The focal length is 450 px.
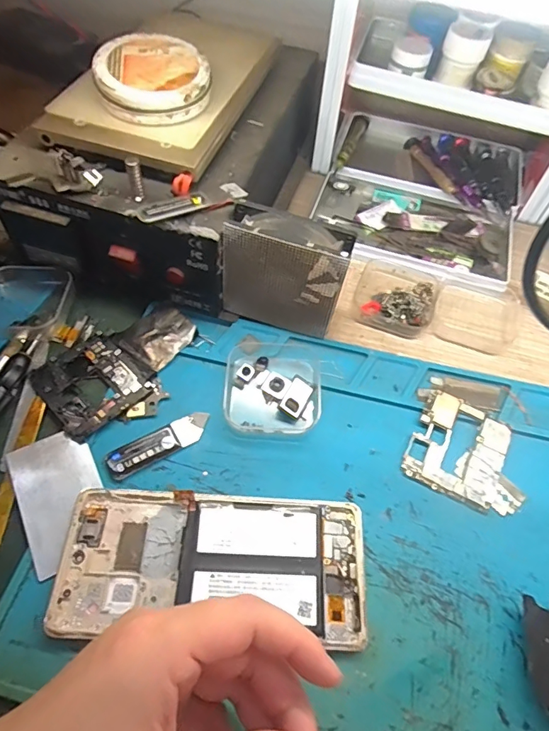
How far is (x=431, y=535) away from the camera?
0.886 ft

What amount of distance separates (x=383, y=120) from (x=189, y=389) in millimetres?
378

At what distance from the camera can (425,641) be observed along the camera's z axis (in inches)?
9.47

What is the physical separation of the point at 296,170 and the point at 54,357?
11.37 inches

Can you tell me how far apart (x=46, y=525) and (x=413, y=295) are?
0.969ft

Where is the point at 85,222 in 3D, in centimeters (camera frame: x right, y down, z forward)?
(-12.2, -9.2, 29.2)

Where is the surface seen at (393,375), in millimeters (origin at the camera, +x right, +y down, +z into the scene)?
(86, 7, 326)

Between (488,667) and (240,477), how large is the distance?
0.166 m

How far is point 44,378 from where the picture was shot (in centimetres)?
30.7

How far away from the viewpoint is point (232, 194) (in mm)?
290

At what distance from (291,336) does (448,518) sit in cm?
15.8

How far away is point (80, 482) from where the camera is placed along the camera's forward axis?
0.271 meters

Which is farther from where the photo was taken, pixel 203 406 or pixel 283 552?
pixel 203 406

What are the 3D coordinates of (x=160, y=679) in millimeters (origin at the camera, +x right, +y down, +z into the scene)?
(-40, 111, 160)

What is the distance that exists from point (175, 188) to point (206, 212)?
0.026 meters

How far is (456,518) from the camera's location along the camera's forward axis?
276mm

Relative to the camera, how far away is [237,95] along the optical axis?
0.328 m

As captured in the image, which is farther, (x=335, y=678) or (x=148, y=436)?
(x=148, y=436)

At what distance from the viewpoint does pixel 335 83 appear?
37.5 centimetres

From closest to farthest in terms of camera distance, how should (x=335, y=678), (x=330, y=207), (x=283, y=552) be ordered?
(x=335, y=678) → (x=283, y=552) → (x=330, y=207)

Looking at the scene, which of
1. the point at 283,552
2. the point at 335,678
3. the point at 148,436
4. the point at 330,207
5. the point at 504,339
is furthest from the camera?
the point at 330,207

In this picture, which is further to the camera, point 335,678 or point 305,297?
point 305,297

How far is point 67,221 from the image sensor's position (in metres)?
0.297
